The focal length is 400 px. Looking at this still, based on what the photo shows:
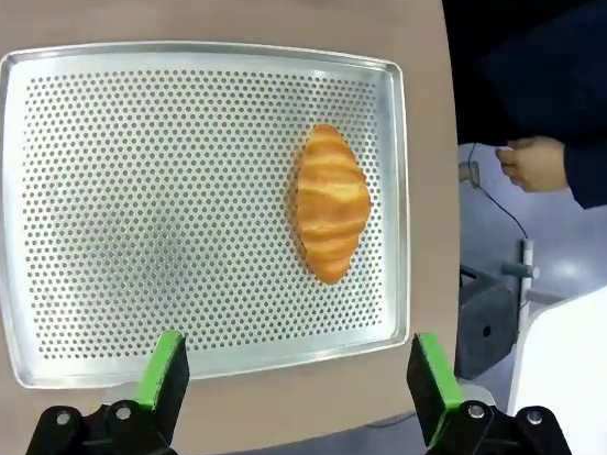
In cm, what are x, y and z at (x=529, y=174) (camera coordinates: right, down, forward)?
(32.7, -7.7, 51.0)

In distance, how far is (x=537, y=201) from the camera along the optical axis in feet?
5.75

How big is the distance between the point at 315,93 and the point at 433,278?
0.24 metres

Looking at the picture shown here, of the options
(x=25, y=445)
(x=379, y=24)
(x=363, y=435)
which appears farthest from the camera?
(x=363, y=435)

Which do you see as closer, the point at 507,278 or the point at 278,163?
the point at 278,163

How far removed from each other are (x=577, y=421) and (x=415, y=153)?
0.68 m

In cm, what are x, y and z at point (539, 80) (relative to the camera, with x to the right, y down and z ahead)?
(33.3, -20.7, 46.6)

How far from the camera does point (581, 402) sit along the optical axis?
0.61 meters

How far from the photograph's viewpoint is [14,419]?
28.7 centimetres

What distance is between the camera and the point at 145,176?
0.33 m

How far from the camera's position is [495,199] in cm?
164.3

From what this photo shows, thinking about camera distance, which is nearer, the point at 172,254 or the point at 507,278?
the point at 172,254

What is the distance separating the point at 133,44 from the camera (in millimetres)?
306

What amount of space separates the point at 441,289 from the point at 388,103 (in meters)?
0.22

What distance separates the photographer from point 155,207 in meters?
0.33

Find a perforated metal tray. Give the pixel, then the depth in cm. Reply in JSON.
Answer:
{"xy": [111, 210], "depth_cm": 31.8}

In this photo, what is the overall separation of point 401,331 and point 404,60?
302 millimetres

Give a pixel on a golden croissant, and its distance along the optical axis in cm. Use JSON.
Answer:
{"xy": [330, 204], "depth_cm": 33.9}

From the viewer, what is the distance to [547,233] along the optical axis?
1785 mm
